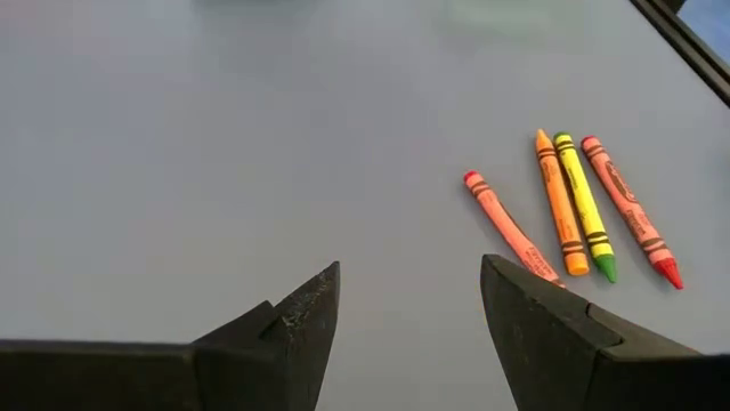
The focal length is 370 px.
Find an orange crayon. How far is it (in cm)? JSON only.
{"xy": [650, 240], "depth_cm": 17.0}
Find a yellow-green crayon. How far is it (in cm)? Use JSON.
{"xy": [601, 251], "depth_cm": 16.7}
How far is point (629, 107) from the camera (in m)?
0.23
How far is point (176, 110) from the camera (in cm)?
24.9
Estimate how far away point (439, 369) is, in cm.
14.8
